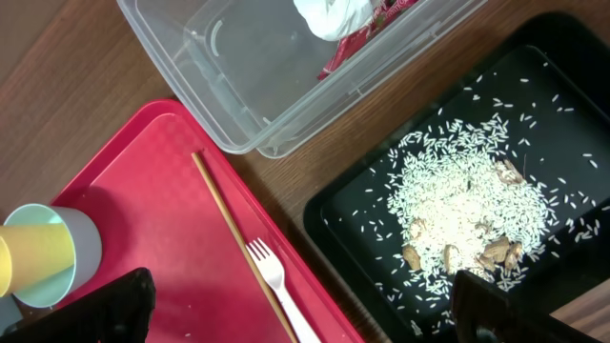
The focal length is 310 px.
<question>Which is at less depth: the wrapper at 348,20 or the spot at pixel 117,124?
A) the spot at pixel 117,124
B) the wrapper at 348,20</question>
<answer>B)</answer>
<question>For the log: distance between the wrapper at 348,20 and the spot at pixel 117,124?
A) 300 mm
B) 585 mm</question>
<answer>A)</answer>
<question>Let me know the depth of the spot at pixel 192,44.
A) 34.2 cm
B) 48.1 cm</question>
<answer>A)</answer>
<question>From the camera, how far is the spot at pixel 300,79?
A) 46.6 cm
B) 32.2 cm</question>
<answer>B)</answer>
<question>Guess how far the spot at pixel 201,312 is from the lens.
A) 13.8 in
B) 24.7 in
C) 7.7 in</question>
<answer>A)</answer>
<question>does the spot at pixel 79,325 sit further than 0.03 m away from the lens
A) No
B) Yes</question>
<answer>B)</answer>
